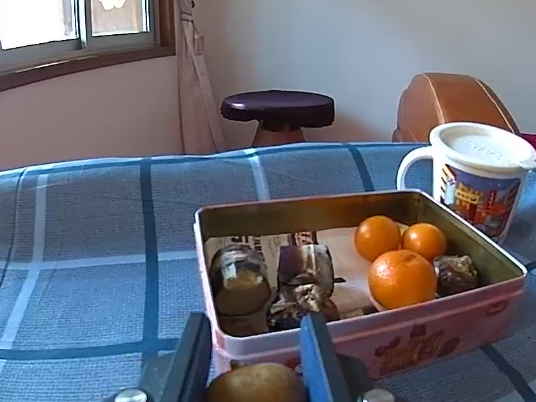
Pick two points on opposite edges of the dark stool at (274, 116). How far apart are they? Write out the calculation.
True size ~ 50.1 cm
Edges: (237, 120), (334, 112)
Apparent size = sqrt((334 - 237)**2 + (120 - 112)**2) = 97 px
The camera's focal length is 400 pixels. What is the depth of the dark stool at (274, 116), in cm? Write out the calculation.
Depth = focal length * true size / apparent size = 400 * 50.1 / 97 = 206.6 cm
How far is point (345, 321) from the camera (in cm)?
18.0
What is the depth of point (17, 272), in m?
0.294
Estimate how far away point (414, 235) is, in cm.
29.5
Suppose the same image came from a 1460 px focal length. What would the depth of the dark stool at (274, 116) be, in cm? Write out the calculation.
Depth = focal length * true size / apparent size = 1460 * 50.1 / 97 = 754.1 cm
